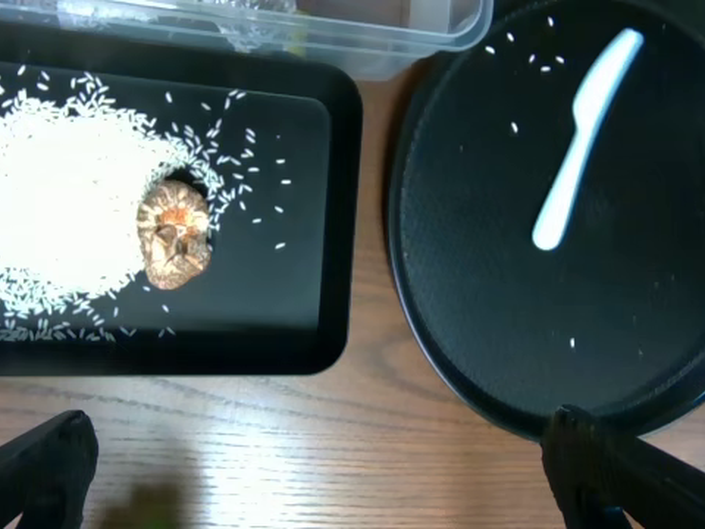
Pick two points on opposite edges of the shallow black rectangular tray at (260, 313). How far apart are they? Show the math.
Real span ≈ 19.5 cm
Opposite edges: (104, 36), (104, 373)
Span in pixels = 373 − 36 = 337 px
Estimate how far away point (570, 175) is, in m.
0.362
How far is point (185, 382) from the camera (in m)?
0.317
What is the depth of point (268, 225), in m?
0.317
